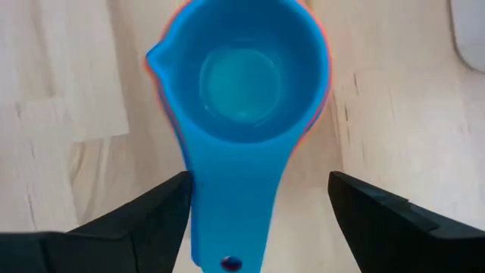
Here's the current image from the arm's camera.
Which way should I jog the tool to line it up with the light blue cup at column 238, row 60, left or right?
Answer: I'm going with left.
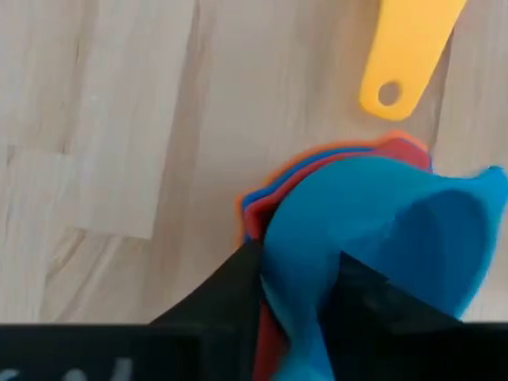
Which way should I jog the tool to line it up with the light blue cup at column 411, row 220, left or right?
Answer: I'm going with right.
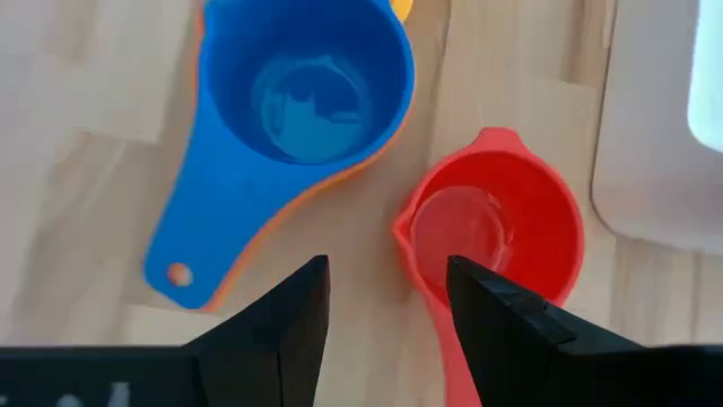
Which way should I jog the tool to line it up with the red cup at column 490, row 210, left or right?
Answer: I'm going with right.
